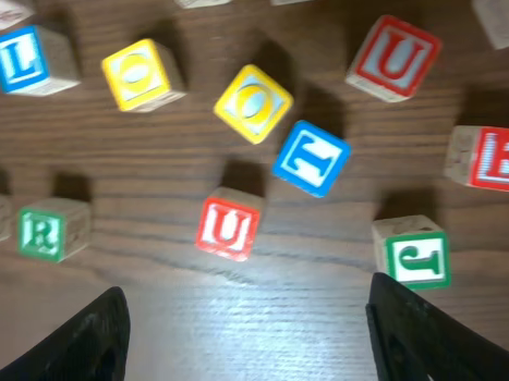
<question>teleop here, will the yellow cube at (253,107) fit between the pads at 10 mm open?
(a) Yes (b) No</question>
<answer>(b) No</answer>
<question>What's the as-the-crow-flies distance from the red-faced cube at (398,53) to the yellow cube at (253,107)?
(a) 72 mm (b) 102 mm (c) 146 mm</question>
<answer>(a) 72 mm</answer>
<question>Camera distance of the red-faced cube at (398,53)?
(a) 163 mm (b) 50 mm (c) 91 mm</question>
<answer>(a) 163 mm</answer>
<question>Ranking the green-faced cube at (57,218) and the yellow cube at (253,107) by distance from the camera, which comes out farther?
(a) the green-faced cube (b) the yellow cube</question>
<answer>(a) the green-faced cube</answer>
